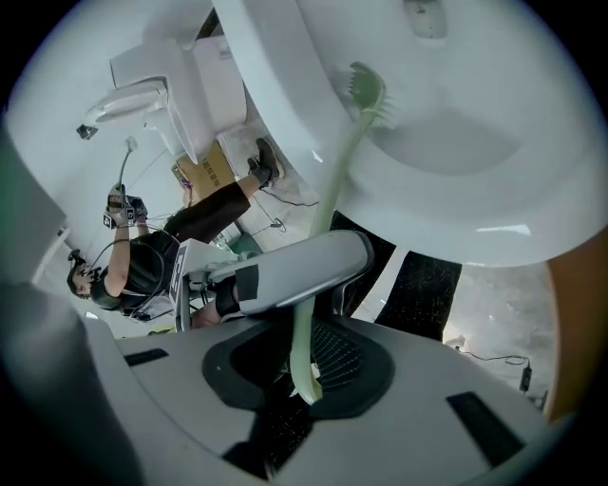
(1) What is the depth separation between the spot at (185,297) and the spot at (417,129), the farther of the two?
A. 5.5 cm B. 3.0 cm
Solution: A.
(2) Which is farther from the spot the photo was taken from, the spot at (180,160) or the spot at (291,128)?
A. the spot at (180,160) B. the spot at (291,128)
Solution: A.
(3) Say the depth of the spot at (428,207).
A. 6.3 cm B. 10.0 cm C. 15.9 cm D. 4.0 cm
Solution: B.
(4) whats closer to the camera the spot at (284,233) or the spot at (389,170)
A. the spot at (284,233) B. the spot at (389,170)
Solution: B.
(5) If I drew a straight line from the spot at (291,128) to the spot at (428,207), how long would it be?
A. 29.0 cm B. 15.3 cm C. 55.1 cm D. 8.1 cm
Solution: B.
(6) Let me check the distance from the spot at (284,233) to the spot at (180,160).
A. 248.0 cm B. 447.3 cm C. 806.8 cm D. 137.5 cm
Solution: D.
